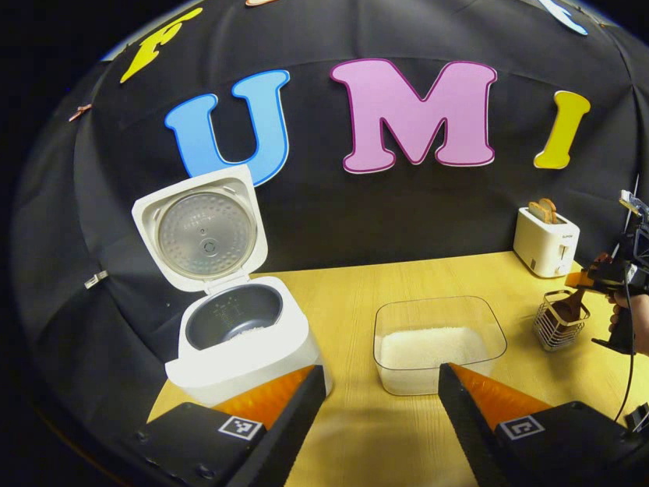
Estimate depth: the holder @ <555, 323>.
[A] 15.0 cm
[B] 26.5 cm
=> B
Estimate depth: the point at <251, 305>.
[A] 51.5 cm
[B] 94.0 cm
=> A
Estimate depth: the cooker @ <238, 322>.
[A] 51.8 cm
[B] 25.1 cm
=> A
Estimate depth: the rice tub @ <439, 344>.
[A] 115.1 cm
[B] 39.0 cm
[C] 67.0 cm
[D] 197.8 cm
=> B
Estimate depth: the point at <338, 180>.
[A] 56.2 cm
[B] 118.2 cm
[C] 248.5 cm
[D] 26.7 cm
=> A
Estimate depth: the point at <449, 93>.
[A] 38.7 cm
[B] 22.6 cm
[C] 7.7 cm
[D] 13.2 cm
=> A
